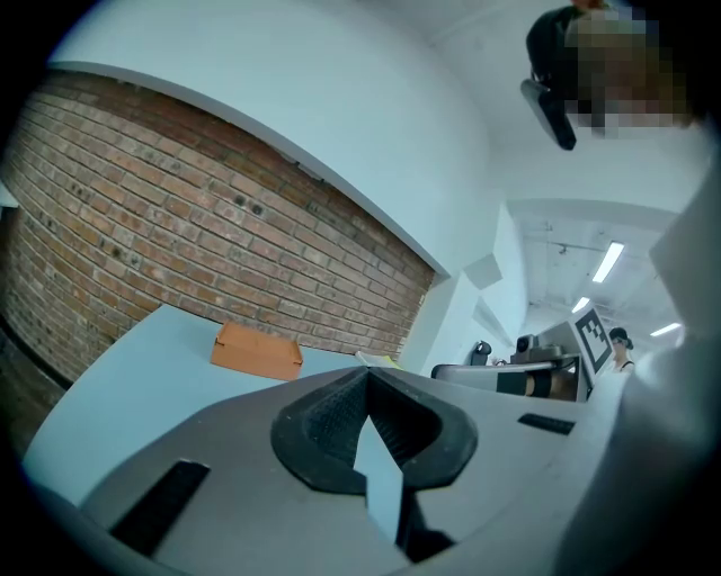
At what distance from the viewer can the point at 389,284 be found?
35.71 inches

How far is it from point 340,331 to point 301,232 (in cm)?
48.3

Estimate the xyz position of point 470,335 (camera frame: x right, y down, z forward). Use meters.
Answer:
(1.224, 0.569, 1.724)

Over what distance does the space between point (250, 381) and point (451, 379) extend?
454 millimetres

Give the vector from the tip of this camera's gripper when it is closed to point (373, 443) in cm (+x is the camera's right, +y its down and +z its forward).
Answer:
(1.6, 33.4, 21.8)

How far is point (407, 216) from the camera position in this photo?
70.9 cm

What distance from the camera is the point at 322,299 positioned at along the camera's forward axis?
72.1 cm

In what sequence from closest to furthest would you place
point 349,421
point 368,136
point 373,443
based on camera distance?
point 349,421 → point 373,443 → point 368,136

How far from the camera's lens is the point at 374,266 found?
2.736 ft

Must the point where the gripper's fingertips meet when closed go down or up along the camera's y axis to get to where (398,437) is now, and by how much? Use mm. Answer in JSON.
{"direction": "down", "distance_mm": 29}

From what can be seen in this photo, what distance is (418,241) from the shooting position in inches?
30.48

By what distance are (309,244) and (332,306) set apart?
0.289 meters

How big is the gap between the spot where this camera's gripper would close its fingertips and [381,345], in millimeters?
916

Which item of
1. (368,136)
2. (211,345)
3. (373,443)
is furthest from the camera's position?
(368,136)

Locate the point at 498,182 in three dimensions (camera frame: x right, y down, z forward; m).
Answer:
(1.078, -0.832, 1.020)

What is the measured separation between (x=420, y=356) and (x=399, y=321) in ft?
0.838

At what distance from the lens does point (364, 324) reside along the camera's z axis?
0.871 m

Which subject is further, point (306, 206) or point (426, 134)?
point (426, 134)

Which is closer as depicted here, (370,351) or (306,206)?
(306,206)

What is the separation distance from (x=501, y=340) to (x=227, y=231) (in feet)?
14.186

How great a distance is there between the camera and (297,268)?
639 mm

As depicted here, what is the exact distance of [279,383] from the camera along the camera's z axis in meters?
0.405

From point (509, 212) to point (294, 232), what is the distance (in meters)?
1.477

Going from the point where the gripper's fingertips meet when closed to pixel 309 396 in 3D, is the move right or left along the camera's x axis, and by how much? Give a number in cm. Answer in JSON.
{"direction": "left", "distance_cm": 3.2}

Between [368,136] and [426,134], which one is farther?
[426,134]

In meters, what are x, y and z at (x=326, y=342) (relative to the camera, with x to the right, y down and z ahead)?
(-0.177, 0.266, 0.769)

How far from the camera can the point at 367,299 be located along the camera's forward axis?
2.790 ft
